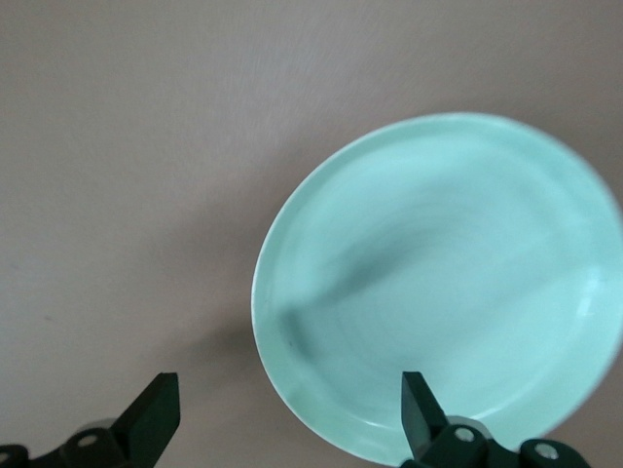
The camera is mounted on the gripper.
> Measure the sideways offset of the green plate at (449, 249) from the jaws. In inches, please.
right 3.1 in
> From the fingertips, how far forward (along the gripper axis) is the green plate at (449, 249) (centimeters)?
3.3 cm
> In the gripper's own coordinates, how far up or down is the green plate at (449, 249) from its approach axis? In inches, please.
up 2.1 in
